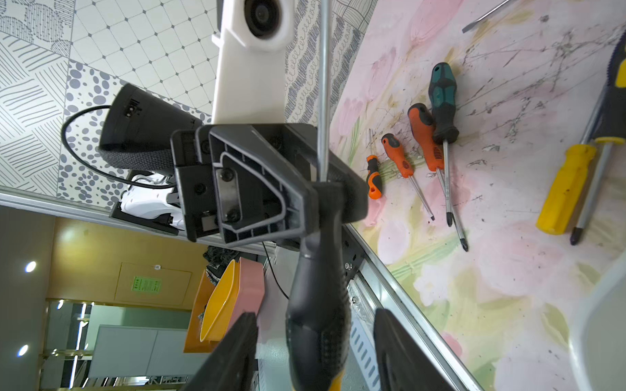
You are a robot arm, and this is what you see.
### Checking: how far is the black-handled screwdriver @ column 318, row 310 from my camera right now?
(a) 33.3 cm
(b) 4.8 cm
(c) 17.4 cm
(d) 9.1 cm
d

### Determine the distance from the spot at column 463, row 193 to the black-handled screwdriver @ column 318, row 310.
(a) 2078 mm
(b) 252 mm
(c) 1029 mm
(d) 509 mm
b

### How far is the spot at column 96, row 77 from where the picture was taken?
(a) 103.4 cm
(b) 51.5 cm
b

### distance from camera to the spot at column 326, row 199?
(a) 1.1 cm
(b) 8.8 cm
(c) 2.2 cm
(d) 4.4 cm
b

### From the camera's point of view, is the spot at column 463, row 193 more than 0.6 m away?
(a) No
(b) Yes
a

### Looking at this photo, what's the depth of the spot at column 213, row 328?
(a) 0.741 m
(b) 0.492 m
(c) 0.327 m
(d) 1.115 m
a

